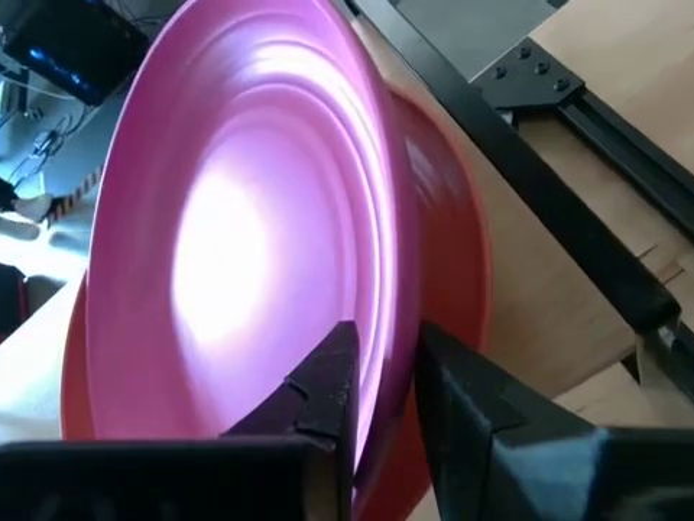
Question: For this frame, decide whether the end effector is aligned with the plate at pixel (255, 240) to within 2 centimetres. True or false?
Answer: false

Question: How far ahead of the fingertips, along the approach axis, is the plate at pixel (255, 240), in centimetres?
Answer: 7.9

